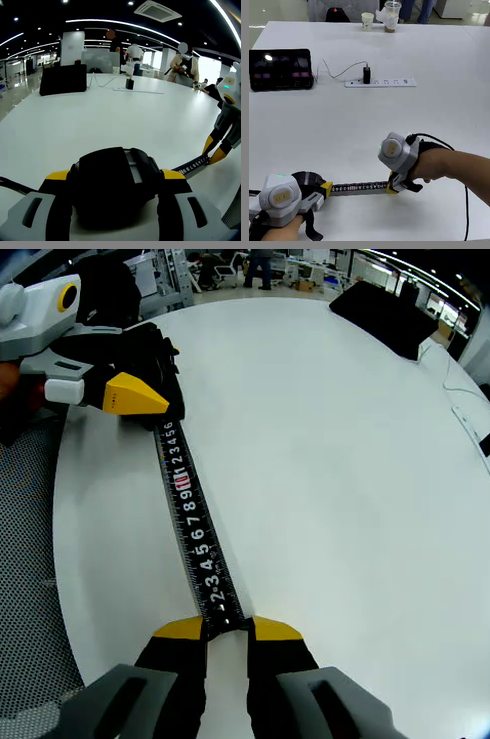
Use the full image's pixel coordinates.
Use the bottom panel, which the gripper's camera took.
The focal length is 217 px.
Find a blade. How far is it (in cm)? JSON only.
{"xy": [195, 527], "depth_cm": 12.4}
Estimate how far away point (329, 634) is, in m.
0.115
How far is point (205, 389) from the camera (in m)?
0.194
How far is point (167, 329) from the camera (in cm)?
26.7
